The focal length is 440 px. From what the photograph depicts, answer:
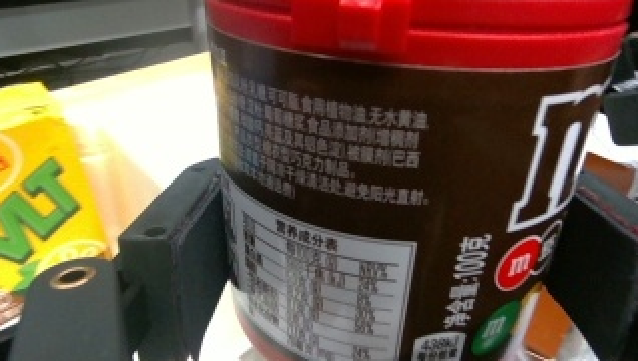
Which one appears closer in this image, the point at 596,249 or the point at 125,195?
the point at 596,249

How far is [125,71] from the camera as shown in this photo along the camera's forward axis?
6.208ft

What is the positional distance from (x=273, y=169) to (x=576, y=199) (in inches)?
2.18

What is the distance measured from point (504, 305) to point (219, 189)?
2.14 inches

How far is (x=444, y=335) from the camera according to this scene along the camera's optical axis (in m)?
0.067

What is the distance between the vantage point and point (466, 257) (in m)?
0.061

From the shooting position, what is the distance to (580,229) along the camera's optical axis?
0.251 feet

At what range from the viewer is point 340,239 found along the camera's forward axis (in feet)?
0.199

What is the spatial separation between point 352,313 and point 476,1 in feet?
0.151

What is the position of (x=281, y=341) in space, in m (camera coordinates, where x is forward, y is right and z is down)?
(0.076, -0.006, 0.028)

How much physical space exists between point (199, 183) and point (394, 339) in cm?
4.6

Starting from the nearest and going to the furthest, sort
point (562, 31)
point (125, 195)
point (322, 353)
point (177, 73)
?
point (562, 31)
point (322, 353)
point (125, 195)
point (177, 73)

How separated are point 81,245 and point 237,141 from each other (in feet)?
0.705

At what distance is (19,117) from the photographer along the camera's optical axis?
0.196 meters

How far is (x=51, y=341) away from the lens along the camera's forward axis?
0.177ft

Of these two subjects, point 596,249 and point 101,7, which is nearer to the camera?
point 596,249

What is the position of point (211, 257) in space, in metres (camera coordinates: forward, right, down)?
(0.082, -0.020, 0.014)

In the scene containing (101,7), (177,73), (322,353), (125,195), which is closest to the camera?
(322,353)

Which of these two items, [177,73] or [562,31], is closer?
[562,31]

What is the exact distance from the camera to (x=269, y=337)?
7.8 cm

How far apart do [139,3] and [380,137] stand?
6.002 ft

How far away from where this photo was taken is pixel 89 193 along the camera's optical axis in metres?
0.230

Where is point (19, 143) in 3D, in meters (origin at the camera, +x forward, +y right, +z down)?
(0.197, -0.133, -0.017)
